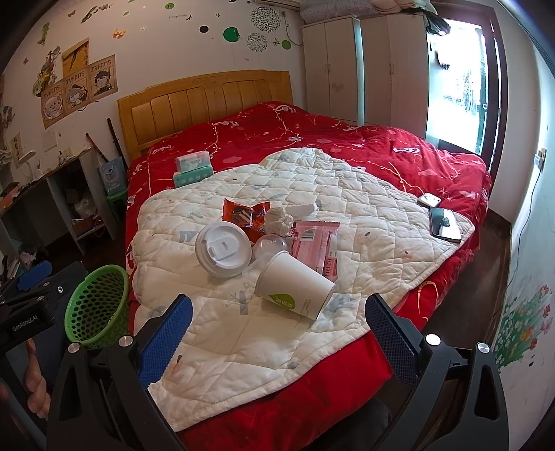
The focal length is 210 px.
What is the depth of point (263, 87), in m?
1.807
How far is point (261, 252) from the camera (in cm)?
34.9
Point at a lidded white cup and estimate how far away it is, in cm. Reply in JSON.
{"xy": [224, 250], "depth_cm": 31.7}
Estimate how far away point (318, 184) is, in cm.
62.4
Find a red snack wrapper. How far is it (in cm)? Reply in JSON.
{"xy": [245, 213], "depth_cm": 38.6}
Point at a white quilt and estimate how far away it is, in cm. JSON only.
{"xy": [243, 323], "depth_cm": 25.7}
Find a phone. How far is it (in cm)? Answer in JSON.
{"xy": [444, 224], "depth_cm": 39.2}
